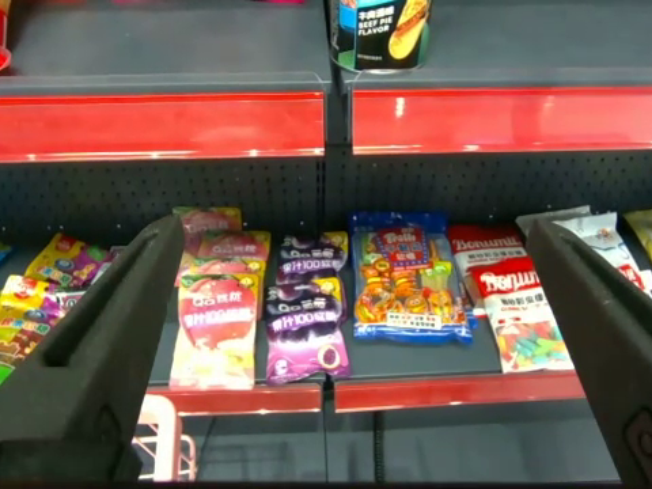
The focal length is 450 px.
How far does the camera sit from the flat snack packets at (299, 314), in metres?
Approx. 0.632 m
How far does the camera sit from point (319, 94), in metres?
Approx. 0.276 m
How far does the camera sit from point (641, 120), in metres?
Approx. 0.288 m
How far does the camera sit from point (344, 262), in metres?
Approx. 0.693 m
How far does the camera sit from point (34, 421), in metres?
Approx. 0.068 m
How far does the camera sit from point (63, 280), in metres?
Approx. 0.682 m
